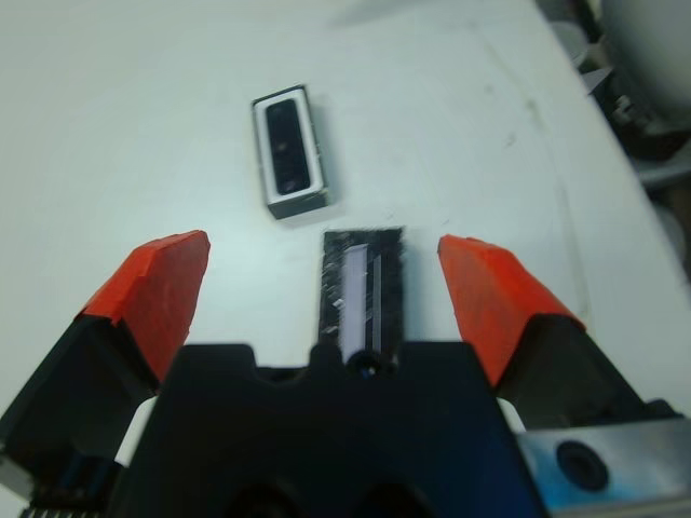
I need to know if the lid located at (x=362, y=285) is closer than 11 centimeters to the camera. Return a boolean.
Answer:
False
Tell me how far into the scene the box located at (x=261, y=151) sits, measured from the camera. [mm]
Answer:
Looks like 259 millimeters.
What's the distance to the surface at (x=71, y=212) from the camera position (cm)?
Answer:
32.1 centimeters or so.
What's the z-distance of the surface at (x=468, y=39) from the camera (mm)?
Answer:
About 262 millimeters from the camera.
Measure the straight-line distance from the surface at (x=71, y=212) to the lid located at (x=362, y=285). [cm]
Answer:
Best guess: 30.8 centimeters.
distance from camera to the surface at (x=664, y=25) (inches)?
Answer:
Roughly 7.9 inches.
